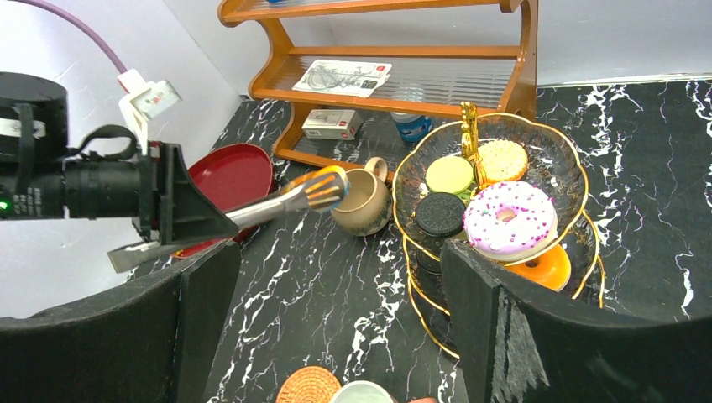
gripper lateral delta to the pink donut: 4.9 inches right
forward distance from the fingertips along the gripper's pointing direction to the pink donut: 3.4 inches
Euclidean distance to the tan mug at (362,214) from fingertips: 16.0 inches
